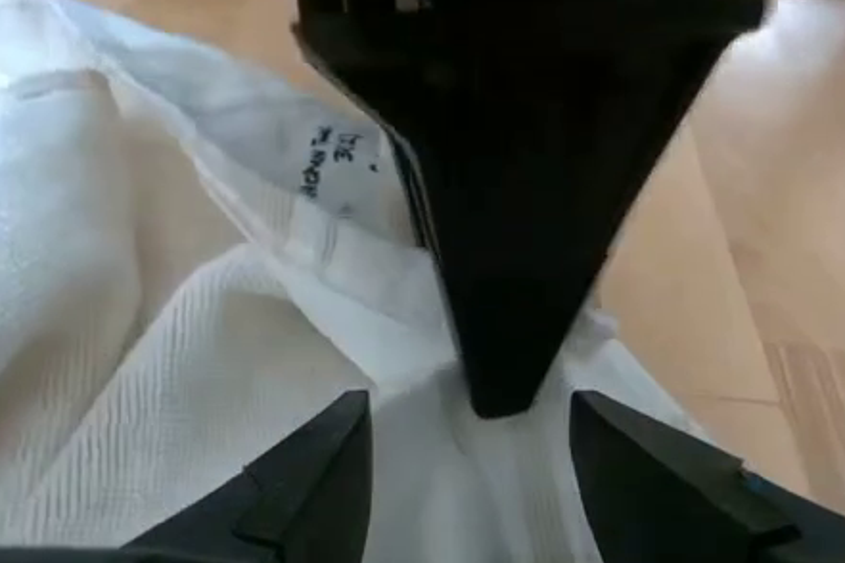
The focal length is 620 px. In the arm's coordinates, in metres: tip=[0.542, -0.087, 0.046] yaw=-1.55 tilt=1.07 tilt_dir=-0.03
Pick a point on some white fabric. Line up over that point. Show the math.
White fabric: at (92, 307)
Going straight down, the gripper lands at: (450, 500)
Gap right in the image: about -0.089 m
Gap up in the image: about 0.047 m
Image right, in the arm's axes = (cos(yaw), sin(yaw)) = (cos(-1.55), sin(-1.55)) = (0.021, -1.000)
Image up, in the arm's axes = (-sin(yaw), cos(yaw)) = (1.000, 0.021)
Move = gap right * image right + gap up * image up = -0.089 * (0.021, -1.000) + 0.047 * (1.000, 0.021) = (0.045, 0.090) m
Target = tip + move = (0.542, -0.087) + (0.045, 0.090) = (0.587, 0.003) m
Distance to move = sqrt(0.045^2 + 0.090^2) = 0.101 m
Lined up before moving (within 0.02 m)? 0.101 >= 0.02, so no
